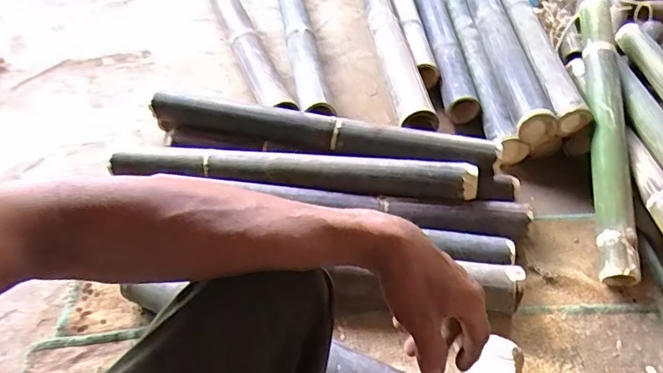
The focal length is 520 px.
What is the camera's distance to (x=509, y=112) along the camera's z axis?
1008 millimetres

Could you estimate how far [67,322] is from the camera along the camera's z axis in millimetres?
786

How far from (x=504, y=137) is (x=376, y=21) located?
0.44 m

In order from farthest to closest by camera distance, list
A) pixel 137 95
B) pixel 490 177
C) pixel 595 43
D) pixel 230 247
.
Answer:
pixel 137 95 → pixel 595 43 → pixel 490 177 → pixel 230 247

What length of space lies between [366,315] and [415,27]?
760mm

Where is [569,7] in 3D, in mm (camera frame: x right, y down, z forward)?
(634, -476, 1346)

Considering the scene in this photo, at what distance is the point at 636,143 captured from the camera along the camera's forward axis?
3.034 ft

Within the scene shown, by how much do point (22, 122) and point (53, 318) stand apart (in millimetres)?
484

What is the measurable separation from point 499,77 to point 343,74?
0.38 metres

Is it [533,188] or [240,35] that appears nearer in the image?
[533,188]

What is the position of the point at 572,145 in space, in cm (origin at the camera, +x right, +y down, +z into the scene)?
(48.5, -8.3, 101.7)

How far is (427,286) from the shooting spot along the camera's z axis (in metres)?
0.40

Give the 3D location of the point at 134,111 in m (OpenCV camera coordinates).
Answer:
(-0.409, -0.157, 1.105)

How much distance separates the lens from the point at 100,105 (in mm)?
1135

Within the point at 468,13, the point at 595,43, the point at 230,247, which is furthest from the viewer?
the point at 468,13

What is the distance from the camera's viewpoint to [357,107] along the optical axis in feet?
4.02

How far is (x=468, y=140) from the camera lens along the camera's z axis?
90.5 centimetres

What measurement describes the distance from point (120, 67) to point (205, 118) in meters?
0.34

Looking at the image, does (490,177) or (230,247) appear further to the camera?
(490,177)

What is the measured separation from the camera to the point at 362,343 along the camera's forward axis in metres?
0.78

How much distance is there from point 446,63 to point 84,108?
79.2 centimetres

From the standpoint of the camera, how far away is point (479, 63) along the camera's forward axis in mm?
1160

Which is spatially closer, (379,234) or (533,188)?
(379,234)
